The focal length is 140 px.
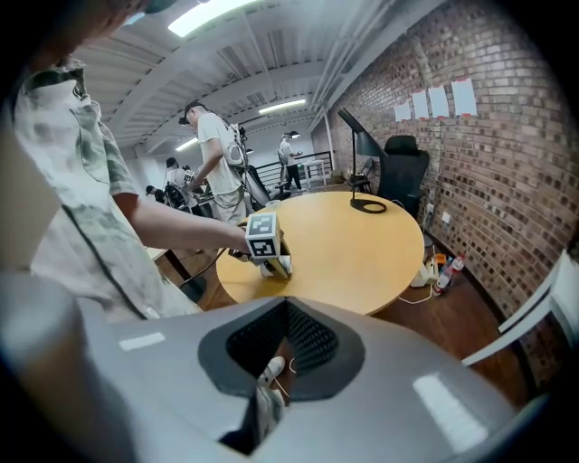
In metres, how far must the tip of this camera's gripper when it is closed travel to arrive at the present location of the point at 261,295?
0.299

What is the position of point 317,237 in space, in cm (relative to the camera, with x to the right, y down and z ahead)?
(11.1, 3.0, 55.5)

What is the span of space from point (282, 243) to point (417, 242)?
0.471 meters

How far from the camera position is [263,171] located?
14.637 ft

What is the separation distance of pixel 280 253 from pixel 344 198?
25.24 inches

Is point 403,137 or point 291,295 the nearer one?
point 291,295

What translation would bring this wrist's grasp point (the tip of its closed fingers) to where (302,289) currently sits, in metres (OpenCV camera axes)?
(0.041, 0.111, 0.250)

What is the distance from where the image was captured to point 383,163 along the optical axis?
113.5 centimetres

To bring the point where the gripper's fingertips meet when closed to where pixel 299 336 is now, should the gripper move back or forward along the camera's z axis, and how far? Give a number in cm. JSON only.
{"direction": "back", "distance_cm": 2.0}

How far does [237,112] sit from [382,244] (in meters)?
4.982

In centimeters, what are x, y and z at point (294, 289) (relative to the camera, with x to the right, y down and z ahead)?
(1.2, 16.7, 36.2)

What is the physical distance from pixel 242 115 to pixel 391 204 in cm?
484.5

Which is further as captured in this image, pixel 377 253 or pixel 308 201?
pixel 308 201

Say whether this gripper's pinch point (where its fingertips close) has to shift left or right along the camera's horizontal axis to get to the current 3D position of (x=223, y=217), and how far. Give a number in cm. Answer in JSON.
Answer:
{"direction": "left", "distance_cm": 61.2}

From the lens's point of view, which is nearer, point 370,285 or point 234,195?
point 370,285

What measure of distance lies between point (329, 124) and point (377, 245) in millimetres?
4461

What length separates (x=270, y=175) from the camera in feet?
14.814

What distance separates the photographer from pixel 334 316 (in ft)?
0.254

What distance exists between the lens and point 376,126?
5.309 ft

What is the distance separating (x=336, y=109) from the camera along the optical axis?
2.685m

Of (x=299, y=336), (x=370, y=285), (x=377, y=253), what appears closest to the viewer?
(x=299, y=336)

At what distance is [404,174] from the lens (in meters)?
0.973

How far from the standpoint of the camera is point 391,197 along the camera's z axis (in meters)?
1.162

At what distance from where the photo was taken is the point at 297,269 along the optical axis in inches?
16.90

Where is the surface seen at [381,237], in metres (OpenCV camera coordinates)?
(0.340, 0.028, 0.455)

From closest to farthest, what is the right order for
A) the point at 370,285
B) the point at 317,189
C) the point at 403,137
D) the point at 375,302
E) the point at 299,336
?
1. the point at 299,336
2. the point at 375,302
3. the point at 370,285
4. the point at 403,137
5. the point at 317,189

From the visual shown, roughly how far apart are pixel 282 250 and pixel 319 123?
17.549 feet
